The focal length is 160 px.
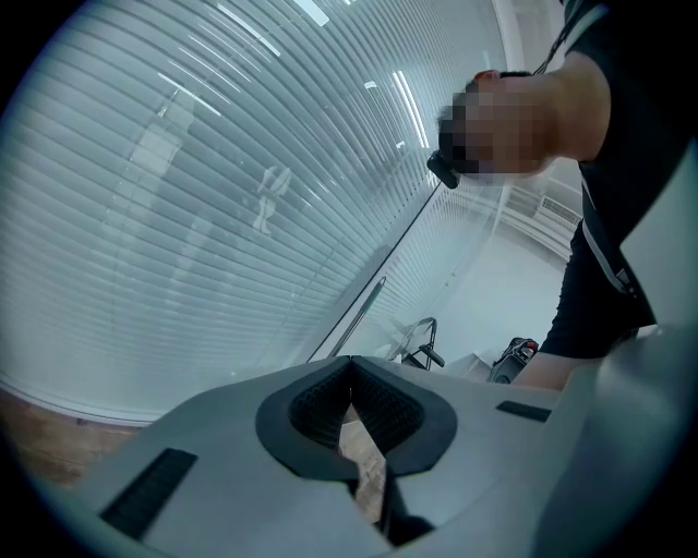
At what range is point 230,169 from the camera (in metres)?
0.175

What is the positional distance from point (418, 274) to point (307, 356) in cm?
62.1

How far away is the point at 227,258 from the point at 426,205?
548 millimetres

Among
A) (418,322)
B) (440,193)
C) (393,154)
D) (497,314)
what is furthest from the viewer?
(497,314)

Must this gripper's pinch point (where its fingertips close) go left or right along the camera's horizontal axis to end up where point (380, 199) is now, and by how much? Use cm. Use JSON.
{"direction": "right", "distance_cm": 6.7}

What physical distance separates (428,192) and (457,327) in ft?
7.712

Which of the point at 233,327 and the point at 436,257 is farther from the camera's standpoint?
the point at 436,257

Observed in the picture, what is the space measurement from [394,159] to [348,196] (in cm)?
15.1

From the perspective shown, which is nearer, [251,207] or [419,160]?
[251,207]

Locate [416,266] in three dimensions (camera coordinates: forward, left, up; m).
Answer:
(0.706, -0.298, 0.052)

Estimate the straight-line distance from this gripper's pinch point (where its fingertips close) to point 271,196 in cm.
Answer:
26.0

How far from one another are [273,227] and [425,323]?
2.028 metres

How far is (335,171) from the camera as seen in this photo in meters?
0.273

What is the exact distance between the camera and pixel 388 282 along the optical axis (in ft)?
2.045

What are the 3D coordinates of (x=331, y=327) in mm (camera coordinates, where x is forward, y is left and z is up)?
(564, 65, -174)

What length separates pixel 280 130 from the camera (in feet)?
0.598

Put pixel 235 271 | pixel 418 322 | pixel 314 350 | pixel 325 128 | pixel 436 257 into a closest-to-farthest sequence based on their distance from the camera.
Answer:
pixel 325 128 < pixel 235 271 < pixel 314 350 < pixel 436 257 < pixel 418 322

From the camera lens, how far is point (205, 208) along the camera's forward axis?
0.181 m

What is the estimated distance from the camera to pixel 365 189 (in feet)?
1.102

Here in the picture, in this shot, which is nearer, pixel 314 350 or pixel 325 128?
pixel 325 128

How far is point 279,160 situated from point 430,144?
16.30 inches

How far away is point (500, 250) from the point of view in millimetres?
2073

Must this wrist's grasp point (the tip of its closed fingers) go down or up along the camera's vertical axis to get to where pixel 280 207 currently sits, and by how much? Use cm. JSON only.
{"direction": "up", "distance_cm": 17.3}

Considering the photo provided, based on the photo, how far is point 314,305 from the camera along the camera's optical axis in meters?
0.455

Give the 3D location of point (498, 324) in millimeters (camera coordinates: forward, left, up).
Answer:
(1894, -2209, -683)

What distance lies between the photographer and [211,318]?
27.1cm

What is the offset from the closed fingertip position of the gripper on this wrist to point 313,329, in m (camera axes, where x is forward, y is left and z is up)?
(0.404, 0.124, -0.114)
